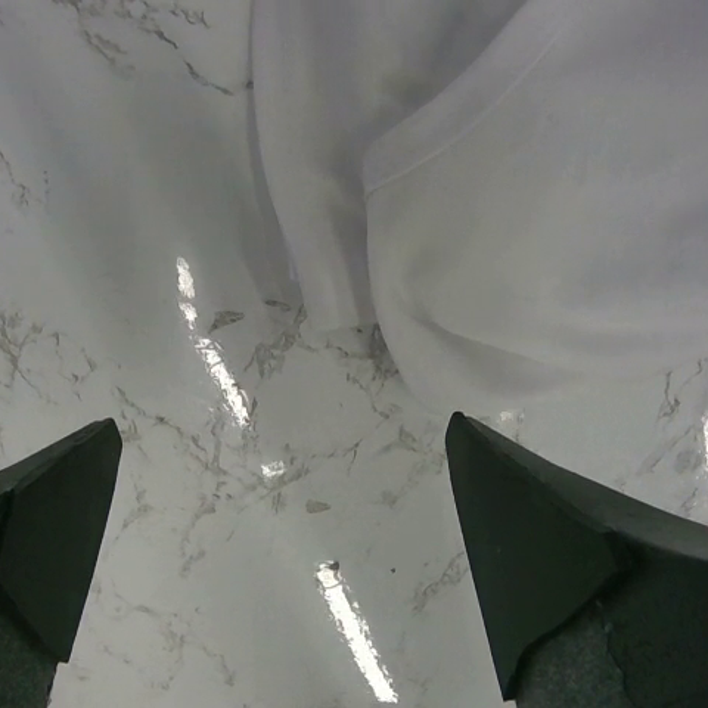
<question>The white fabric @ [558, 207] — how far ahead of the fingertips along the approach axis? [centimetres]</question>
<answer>About 7.7 cm, forward only.</answer>
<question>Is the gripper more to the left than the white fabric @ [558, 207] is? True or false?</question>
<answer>True.</answer>
